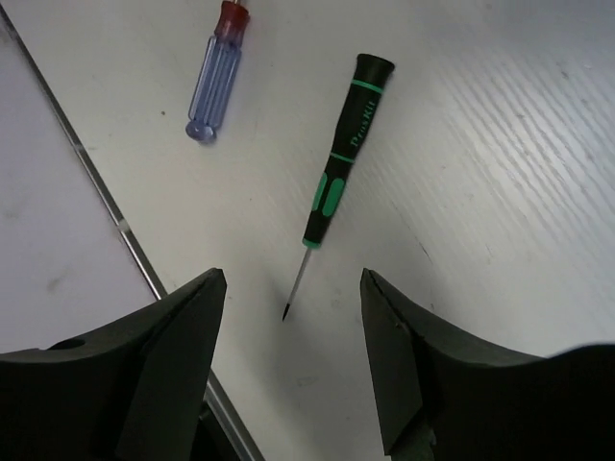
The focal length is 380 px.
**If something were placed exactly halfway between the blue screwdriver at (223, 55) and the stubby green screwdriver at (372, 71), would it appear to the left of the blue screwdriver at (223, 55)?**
no

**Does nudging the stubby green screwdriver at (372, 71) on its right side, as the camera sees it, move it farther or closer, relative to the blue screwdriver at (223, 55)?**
closer

